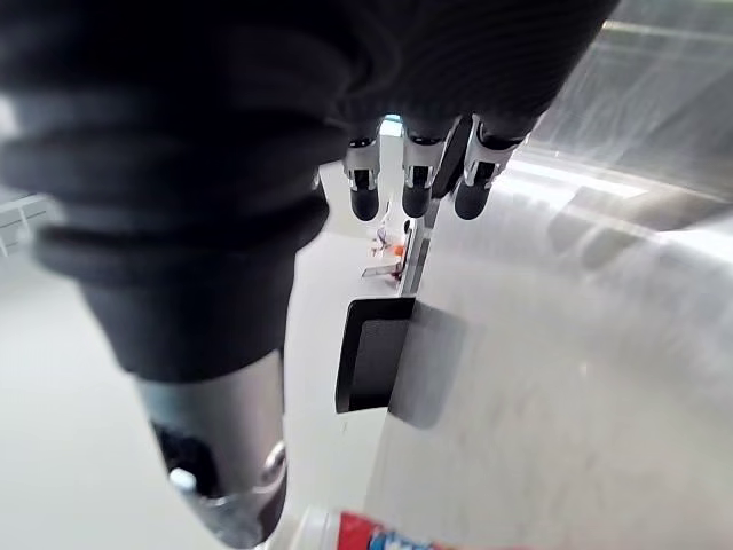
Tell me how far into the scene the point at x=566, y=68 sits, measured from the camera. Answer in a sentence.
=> Seen from the camera, the point at x=566, y=68 lies at a depth of 0.072 m.
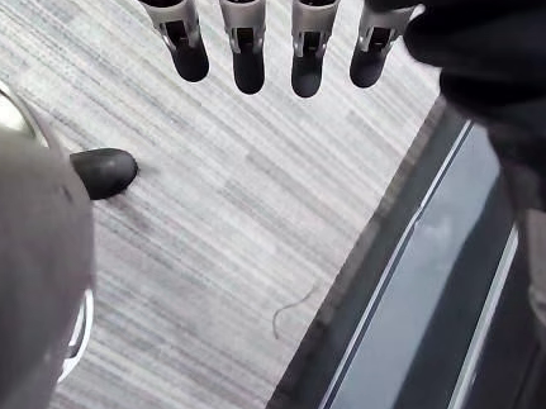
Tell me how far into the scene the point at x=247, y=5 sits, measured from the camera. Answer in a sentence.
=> Seen from the camera, the point at x=247, y=5 lies at a depth of 0.127 m.
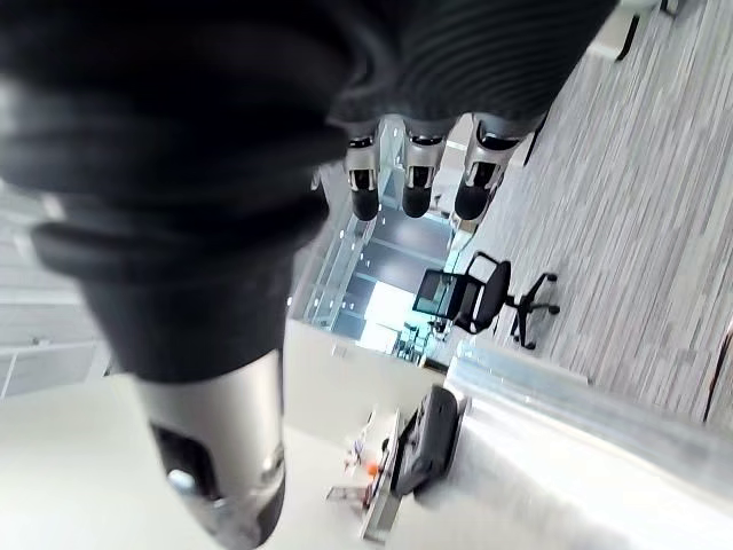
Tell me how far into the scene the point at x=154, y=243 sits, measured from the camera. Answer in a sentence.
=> Seen from the camera, the point at x=154, y=243 lies at a depth of 0.049 m.
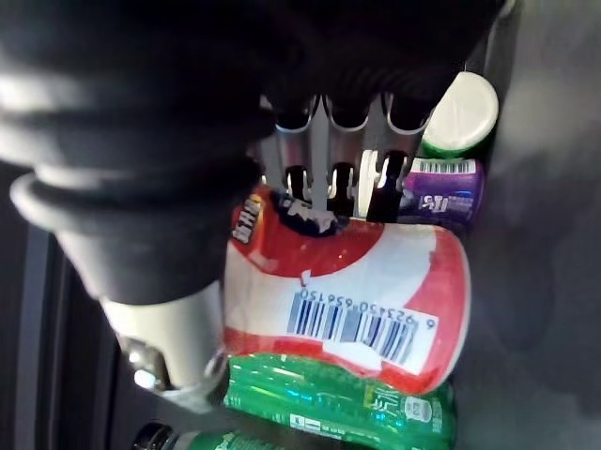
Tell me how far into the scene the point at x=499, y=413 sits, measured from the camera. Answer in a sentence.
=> Seen from the camera, the point at x=499, y=413 lies at a depth of 0.118 m.
